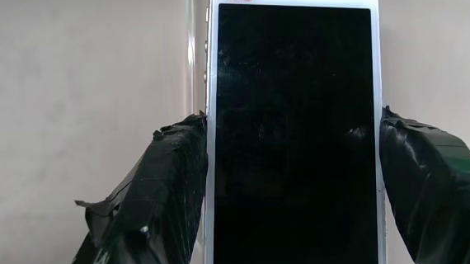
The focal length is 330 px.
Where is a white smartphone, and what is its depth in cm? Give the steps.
Location: (293, 136)
Edge pixels: (208, 129), (379, 129)
Apparent size = 379 - 208 = 171 px
Actual size ≈ 5.2 cm
Distance from the camera = focal length × actual size / apparent size = 330 × 5.2 / 171 = 10.0 cm
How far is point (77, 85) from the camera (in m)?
0.115
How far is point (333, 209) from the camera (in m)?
0.096
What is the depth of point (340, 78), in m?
0.102
